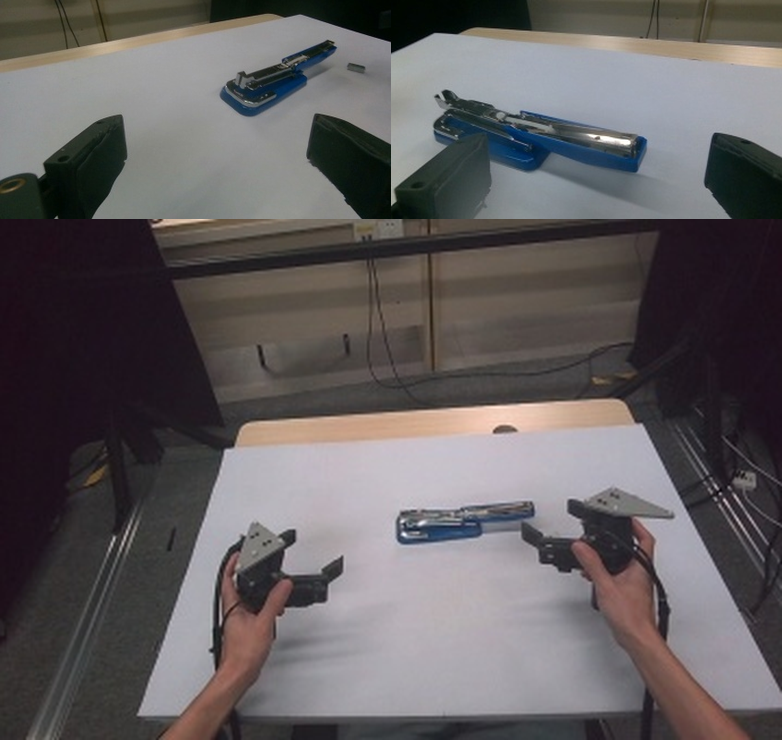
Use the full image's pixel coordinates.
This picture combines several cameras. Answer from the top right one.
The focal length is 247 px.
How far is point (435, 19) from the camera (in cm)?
87.2
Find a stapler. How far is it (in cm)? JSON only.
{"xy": [538, 136], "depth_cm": 19.1}
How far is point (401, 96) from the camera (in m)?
0.343
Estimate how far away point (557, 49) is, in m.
0.390
